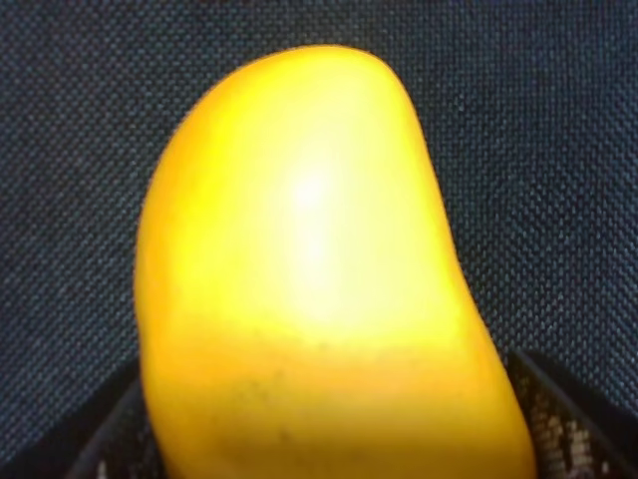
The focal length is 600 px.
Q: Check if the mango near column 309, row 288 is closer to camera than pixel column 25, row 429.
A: Yep.
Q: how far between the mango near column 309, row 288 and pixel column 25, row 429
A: Looks like 9.3 centimeters.
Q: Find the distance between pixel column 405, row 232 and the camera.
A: Roughly 8.4 centimeters.
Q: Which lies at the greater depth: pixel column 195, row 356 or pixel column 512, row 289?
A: Pixel column 512, row 289 is further away.
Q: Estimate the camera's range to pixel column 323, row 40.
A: That's 13.3 centimeters.
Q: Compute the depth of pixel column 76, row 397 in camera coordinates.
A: That's 13.6 centimeters.
